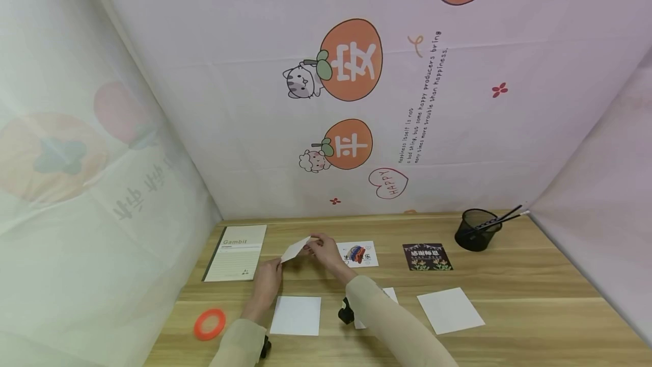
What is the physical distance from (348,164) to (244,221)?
1.461 feet

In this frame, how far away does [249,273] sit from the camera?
2.182 feet

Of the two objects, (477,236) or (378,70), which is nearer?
(378,70)

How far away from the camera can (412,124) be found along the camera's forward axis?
22.26 inches

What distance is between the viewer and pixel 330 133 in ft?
1.957

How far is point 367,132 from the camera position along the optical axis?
23.38 inches

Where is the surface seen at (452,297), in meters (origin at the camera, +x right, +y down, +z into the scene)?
(0.310, 0.297, 0.566)

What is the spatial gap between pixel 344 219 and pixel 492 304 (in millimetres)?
450

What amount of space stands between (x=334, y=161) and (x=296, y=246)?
0.276 m

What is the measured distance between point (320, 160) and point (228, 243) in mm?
417

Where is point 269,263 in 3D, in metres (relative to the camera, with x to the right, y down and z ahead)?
(-0.122, 0.215, 0.586)

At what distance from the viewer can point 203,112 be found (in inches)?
22.12

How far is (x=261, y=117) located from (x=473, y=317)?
68.1cm

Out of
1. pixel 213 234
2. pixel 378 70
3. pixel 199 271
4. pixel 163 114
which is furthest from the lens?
pixel 213 234

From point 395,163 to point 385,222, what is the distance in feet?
0.784

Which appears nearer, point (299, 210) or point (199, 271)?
point (199, 271)

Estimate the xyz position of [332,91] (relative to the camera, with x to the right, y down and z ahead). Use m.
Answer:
(0.027, -0.218, 0.518)

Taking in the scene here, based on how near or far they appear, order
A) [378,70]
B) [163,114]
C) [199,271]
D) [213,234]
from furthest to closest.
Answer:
1. [213,234]
2. [199,271]
3. [163,114]
4. [378,70]

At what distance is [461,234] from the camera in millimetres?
700

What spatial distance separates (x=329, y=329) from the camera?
535mm

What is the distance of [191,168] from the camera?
0.676 meters

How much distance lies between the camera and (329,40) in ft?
1.491

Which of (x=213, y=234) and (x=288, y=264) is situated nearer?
(x=288, y=264)
